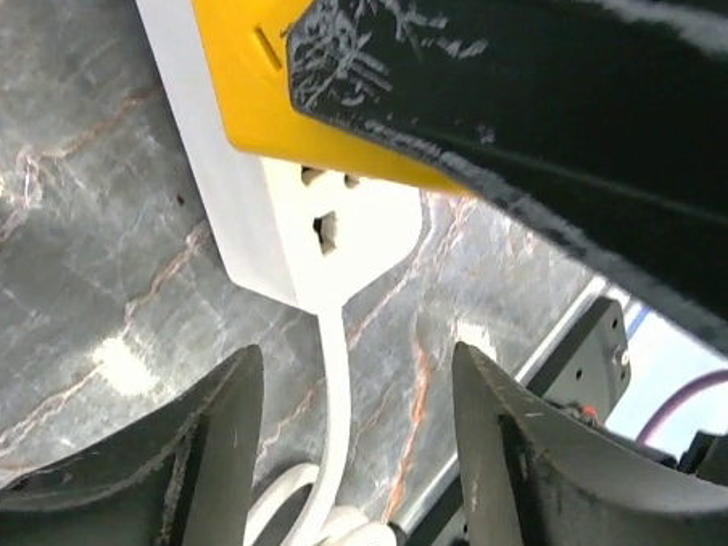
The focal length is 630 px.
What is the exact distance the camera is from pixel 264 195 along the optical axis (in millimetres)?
140

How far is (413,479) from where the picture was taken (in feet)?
0.853

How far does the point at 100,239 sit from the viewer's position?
0.152 m

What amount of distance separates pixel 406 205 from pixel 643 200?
11.8cm

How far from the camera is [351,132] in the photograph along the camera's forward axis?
9.0 centimetres

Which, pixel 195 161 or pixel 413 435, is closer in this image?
pixel 195 161

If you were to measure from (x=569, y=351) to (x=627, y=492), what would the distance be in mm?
260

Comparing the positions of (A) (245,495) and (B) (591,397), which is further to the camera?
(B) (591,397)

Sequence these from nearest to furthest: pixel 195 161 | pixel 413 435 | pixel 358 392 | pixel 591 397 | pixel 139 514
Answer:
pixel 139 514, pixel 195 161, pixel 358 392, pixel 413 435, pixel 591 397

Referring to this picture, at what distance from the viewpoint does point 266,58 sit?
0.104 metres

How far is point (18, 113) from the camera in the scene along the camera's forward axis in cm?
13.5

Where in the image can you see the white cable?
(337, 393)

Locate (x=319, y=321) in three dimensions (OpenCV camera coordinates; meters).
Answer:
(-0.014, 0.015, 0.196)

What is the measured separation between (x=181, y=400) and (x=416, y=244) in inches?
5.49

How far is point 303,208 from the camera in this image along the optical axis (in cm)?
14.7

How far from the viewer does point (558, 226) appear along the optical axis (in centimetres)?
6.5

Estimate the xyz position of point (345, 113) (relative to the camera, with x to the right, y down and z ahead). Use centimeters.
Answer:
(-0.3, -2.3, 9.0)
